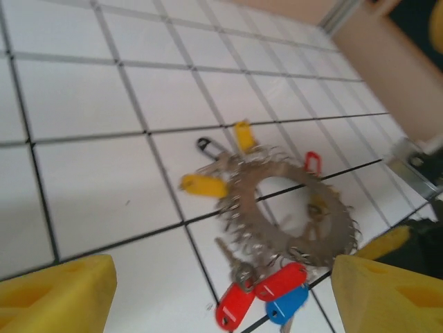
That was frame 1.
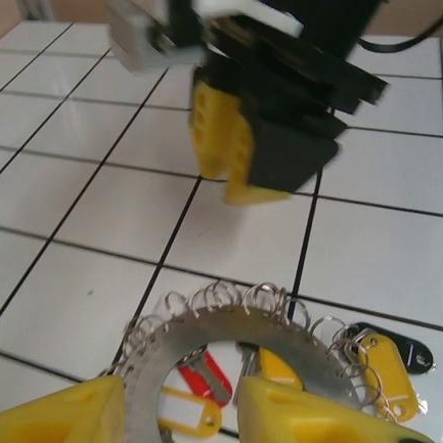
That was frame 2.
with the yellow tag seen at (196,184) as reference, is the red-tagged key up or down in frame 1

down

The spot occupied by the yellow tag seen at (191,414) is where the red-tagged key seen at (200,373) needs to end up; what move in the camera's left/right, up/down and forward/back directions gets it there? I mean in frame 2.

left by 0.006 metres, down by 0.020 metres, back by 0.014 metres

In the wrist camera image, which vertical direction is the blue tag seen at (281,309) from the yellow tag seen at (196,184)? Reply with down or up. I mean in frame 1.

down

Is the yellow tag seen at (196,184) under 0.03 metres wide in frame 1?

yes

